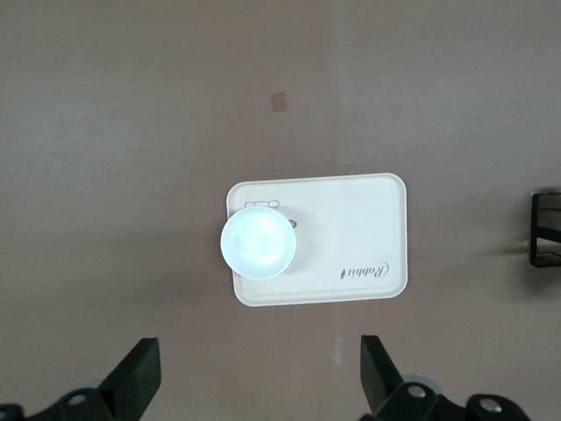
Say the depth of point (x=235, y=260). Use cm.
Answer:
55.9 cm.
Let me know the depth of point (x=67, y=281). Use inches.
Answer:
23.9 in.
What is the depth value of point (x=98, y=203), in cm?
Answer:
58.8 cm.
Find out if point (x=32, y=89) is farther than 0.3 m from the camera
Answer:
Yep.
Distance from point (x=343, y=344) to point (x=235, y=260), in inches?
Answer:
10.1 in.
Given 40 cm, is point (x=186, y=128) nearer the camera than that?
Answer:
Nope.
